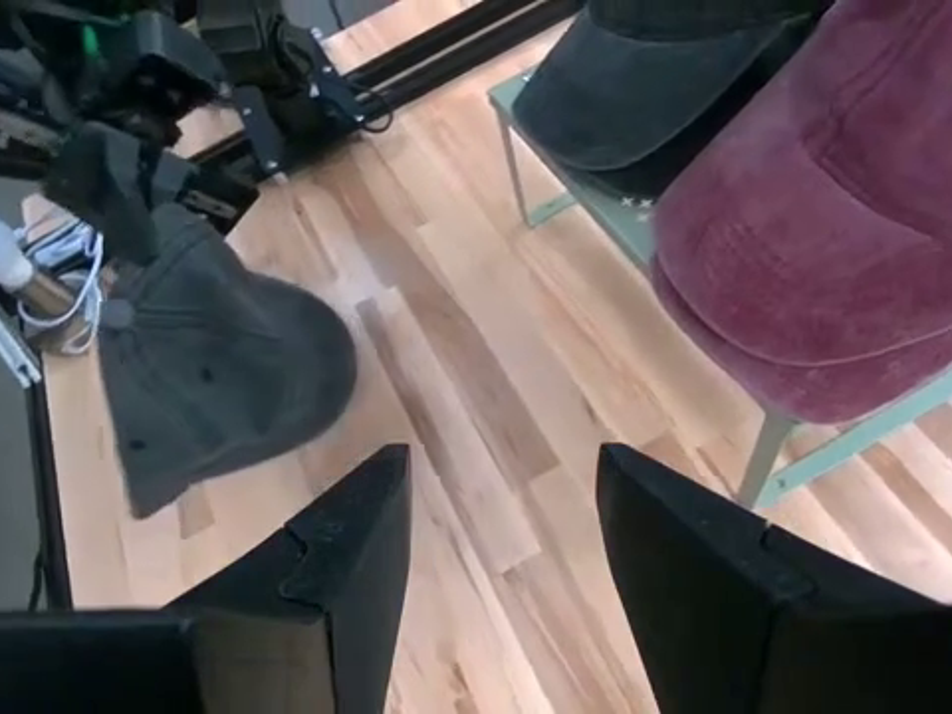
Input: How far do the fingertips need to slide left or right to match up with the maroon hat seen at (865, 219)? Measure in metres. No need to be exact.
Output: Maybe 0.15 metres right.
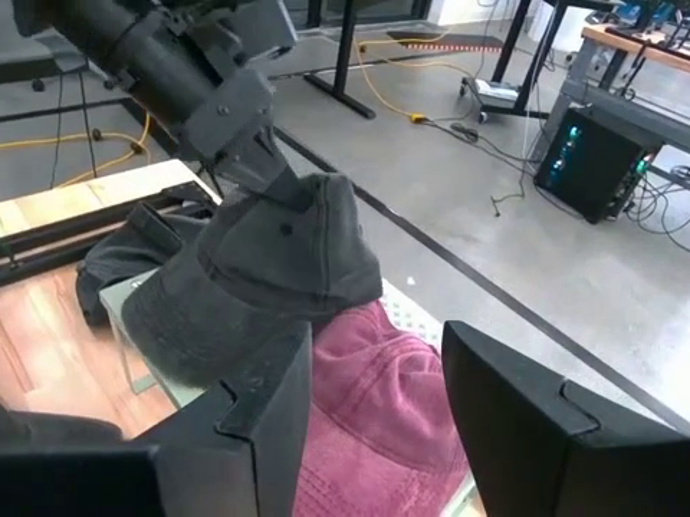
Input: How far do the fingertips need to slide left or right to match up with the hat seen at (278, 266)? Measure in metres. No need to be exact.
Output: Maybe 0.06 metres left.
